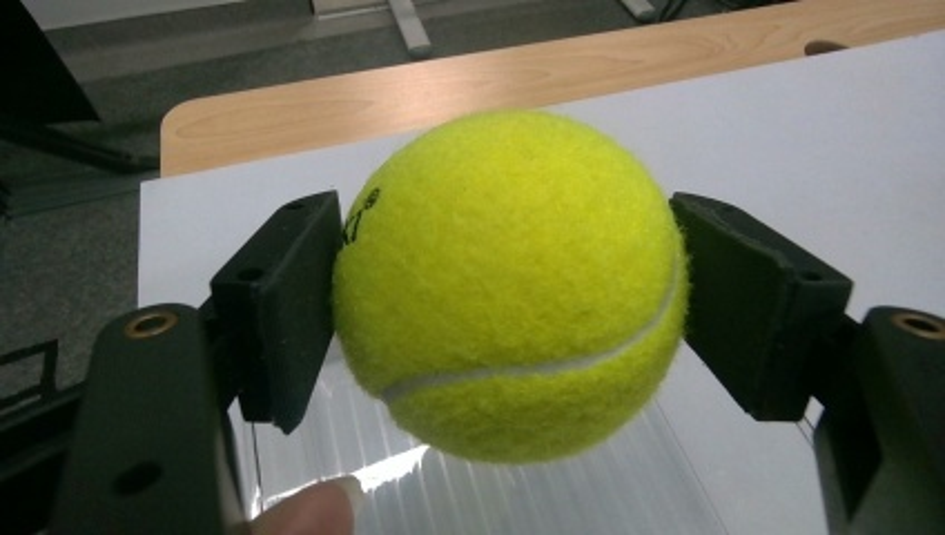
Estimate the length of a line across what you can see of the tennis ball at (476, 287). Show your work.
True span ≈ 6.9 cm
Endpoints: (335, 287), (687, 287)
Apparent span = 687 − 335 = 352 px
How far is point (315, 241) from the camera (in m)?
0.094
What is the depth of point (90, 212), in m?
1.133
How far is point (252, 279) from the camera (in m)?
0.079
